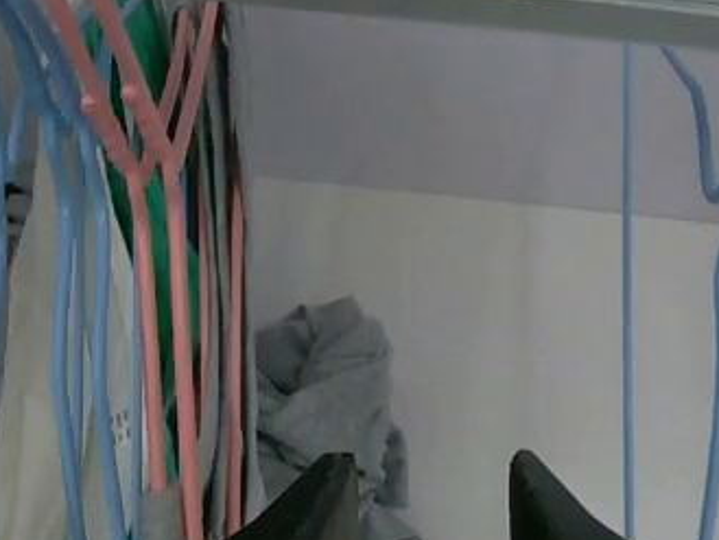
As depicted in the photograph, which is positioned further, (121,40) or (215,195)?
(215,195)

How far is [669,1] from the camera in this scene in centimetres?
16.0

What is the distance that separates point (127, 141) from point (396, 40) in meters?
0.418

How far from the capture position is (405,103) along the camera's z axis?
0.657m

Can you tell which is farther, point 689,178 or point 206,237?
point 689,178

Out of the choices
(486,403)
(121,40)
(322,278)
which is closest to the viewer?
(121,40)

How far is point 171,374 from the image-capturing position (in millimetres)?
260

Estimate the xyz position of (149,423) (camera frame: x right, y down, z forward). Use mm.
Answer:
(-57, 42, 234)

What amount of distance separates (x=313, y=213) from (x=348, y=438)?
255mm

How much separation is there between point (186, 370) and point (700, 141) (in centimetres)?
50.8

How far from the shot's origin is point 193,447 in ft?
0.786

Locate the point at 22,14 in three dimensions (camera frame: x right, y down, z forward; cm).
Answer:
(-6.6, -5.0, 17.8)

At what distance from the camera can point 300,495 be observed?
0.386ft

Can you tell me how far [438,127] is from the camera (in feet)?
2.206

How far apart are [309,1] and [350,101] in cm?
49.6

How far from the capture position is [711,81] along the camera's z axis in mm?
598

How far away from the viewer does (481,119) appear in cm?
65.9

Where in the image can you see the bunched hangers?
(178, 274)
